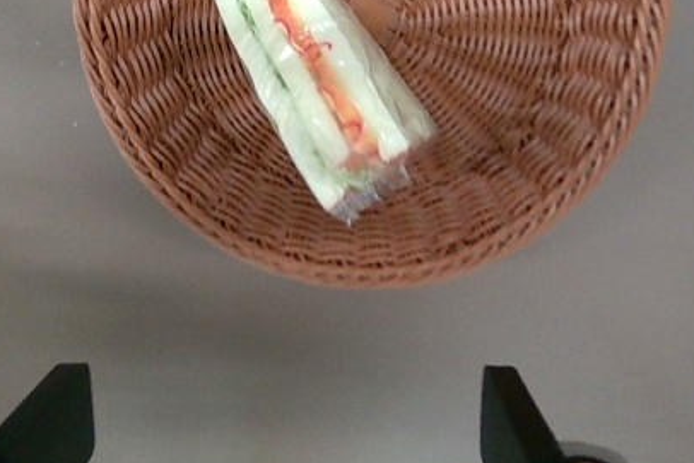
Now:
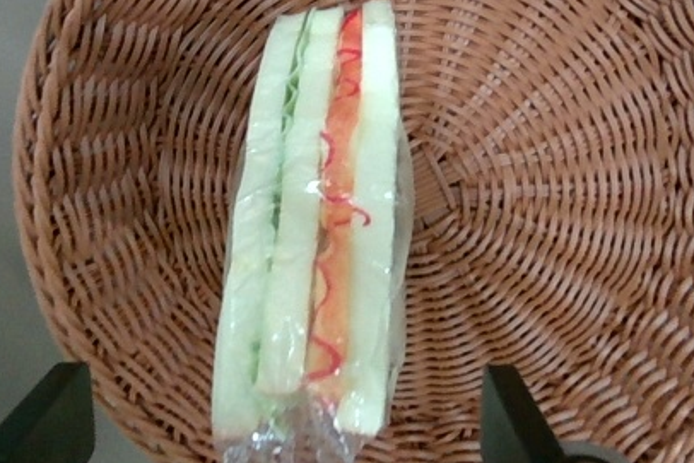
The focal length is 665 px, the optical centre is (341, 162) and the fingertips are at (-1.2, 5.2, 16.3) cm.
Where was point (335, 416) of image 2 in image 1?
[378, 153]
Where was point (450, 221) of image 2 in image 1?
[401, 41]
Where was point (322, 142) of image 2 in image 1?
[278, 24]
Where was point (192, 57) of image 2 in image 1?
[185, 42]
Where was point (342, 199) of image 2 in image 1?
[308, 44]
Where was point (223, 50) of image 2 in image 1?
[198, 24]
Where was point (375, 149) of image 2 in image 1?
[306, 4]
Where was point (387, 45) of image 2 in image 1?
out of view
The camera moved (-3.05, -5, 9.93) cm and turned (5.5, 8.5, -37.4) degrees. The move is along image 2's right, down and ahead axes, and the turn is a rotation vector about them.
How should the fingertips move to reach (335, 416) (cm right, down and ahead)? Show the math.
Same point in image 1: (378, 153)
Lens distortion: small
Corrected for the turn = (378, 153) rotated by (-5.5, -8.5, 37.4) degrees = (263, 206)
Disparity in y = 206 - 416 = -210 px
Pixels from centre = 206 - 162 = 44 px
Depth = (focal length * move down - pixels from centre * move ahead) / disparity = (665 * (-5) - 44 * 9.93) / (-210) = (-3325 - 436.92) / (-210) = -3761.92 / (-210) = 17.9 cm
Right of the camera = (x - centre x) * depth / focal length = (335 - 341) * 17.9 / 665 = -0.2 cm
Down from the camera = (y - centre y) * depth / focal length = (416 - 162) * 17.9 / 665 = 6.8 cm
From the fingertips = (right, down, depth) - fingertips = (-0.2, 6.8, 17.9) - (-1.2, 5.2, 16.3) = (1.0, 1.6, 1.6) cm
If I closed now, would that point be between the fingertips? no
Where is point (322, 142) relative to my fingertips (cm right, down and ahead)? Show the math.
Same point in image 1: (278, 24)
Lens distortion: small
Corrected for the turn = (278, 24) rotated by (-5.5, -8.5, 37.4) degrees = (263, 43)
Disparity in y = 43 - 142 = -99 px
Pixels from centre = 43 - 162 = -119 px
Depth = (focal length * move down - pixels from centre * move ahead) / disparity = (665 * (-5) - (-119) * 9.93) / (-99) = (-3325 - (-1181.67)) / (-99) = -2143.33 / (-99) = 21.6 cm
Right of the camera = (x - centre x) * depth / focal length = (322 - 341) * 21.6 / 665 = -0.6 cm
Down from the camera = (y - centre y) * depth / focal length = (142 - 162) * 21.6 / 665 = -0.6 cm
From the fingertips = (right, down, depth) - fingertips = (-0.6, -0.6, 21.6) - (-1.2, 5.2, 16.3) = (0.6, -5.8, 5.3) cm
If I closed now, would that point be between the fingertips? no
